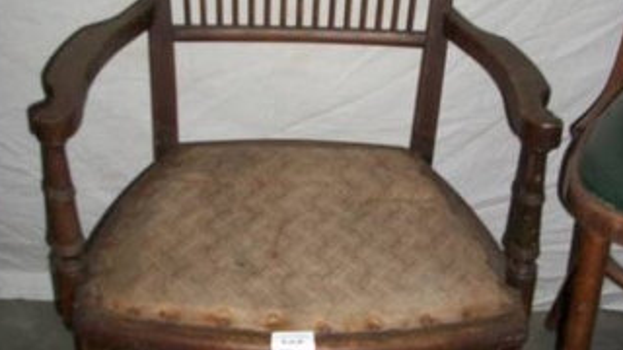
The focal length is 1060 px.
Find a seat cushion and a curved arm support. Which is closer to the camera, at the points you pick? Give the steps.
Seat cushion: pixel (294, 244), depth ≈ 119.8 cm
Curved arm support: pixel (63, 125), depth ≈ 106.2 cm
Comparison: 106.2 < 119.8
Closer: curved arm support
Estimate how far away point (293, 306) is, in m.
1.120
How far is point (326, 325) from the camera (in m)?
1.110
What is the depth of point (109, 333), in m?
1.112
